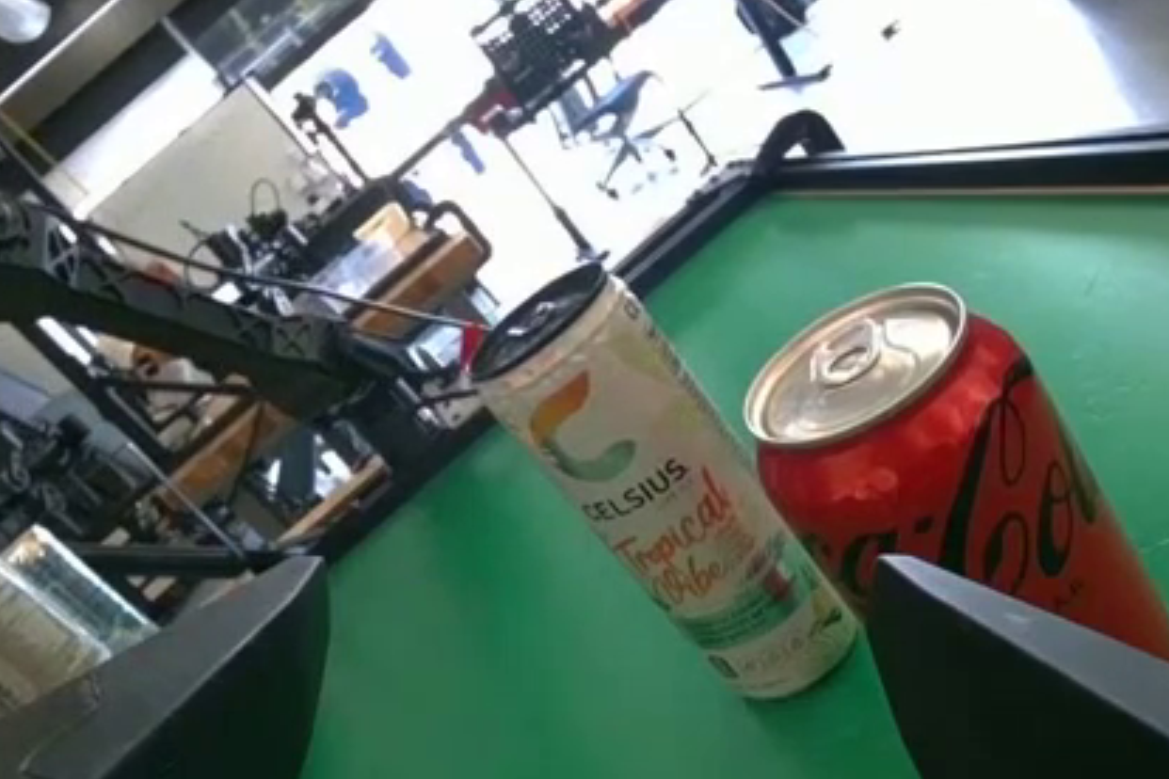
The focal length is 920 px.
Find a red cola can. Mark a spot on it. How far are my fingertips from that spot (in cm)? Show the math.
Where the fingertips would meet: at (628, 614), depth ≈ 10.9 cm
Red cola can: at (924, 467), depth ≈ 18.8 cm
Ahead = object depth − fingertip depth = 18.8 − 10.9 = 7.9 cm
Right of the fingertips ≈ 6.9 cm
Down from the fingertips ≈ -1.7 cm
Distance = √(ahead² + right² + down²) = √(7.9² + 6.9² + (-1.7)²) = 10.6 cm
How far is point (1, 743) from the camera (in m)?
0.063
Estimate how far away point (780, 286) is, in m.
0.611
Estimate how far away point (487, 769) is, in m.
0.413
